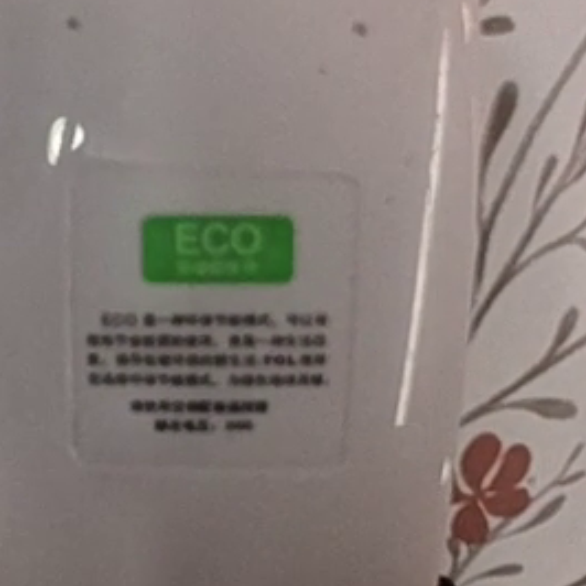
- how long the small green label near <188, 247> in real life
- 1.5 cm end to end.
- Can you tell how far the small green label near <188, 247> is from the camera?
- 7.3 cm or so.
